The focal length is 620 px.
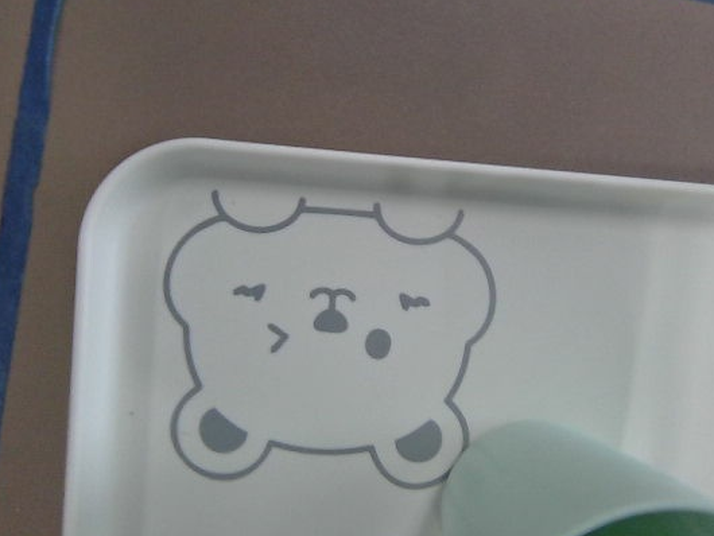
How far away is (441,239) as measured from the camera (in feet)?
0.64

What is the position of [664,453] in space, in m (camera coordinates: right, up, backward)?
(0.102, -0.061, -0.204)

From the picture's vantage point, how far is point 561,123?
0.20 meters

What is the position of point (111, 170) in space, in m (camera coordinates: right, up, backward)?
(-0.075, 0.030, -0.193)

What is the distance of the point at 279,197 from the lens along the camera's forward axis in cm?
19.3

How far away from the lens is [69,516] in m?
0.19

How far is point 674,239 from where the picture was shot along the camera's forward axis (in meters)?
0.20

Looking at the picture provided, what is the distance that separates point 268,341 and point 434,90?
9.4 centimetres

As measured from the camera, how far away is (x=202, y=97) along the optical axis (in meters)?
0.19

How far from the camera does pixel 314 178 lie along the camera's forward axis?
19.1 centimetres

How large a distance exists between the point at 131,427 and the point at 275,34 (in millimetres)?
128

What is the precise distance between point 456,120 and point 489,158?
0.02 meters

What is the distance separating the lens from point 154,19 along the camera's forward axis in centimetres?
18.9

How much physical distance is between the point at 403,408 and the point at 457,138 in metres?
0.09

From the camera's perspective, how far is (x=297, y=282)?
0.20 m

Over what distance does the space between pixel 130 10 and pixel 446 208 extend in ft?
0.38

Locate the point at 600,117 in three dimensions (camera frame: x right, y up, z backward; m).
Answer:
(0.078, 0.048, -0.196)

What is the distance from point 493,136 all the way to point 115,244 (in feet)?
0.40
